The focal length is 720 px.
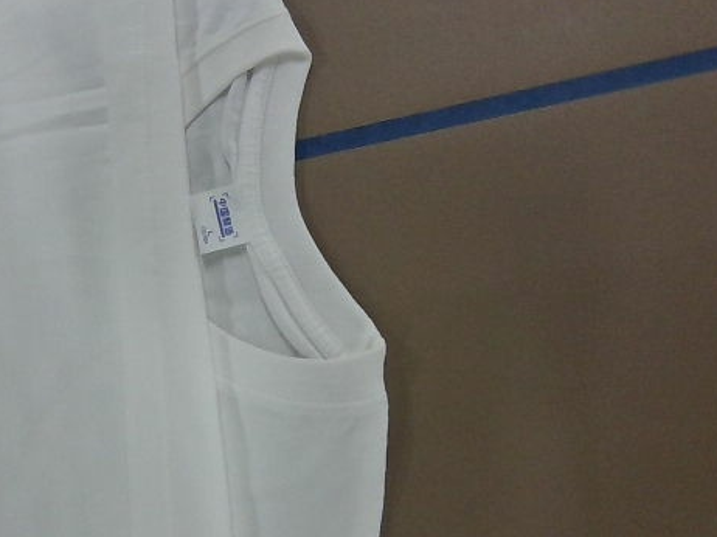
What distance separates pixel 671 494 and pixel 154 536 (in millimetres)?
230

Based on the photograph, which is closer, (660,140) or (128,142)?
(660,140)

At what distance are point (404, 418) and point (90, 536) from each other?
0.16 meters

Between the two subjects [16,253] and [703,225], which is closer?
[703,225]

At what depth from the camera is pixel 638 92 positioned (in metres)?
0.33

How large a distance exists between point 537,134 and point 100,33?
0.749 feet

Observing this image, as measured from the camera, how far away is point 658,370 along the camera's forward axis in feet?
1.04

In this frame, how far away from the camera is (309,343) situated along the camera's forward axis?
33.4 centimetres

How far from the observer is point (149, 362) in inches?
13.54

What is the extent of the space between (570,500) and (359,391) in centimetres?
10.0

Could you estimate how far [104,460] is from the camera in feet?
1.13

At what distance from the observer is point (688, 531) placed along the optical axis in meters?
0.31

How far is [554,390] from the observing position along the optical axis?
1.053 feet

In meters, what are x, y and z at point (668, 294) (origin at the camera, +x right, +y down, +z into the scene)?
(0.133, 0.011, 0.317)

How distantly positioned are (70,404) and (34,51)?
18.6 cm

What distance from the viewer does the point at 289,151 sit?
34.5 cm

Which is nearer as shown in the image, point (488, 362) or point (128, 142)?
point (488, 362)

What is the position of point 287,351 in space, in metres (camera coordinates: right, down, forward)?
(-0.033, 0.039, 0.335)

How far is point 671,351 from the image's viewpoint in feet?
1.03

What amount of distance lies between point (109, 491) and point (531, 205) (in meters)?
0.24

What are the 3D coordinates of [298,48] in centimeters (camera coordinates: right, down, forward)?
(-2.9, -10.8, 34.8)
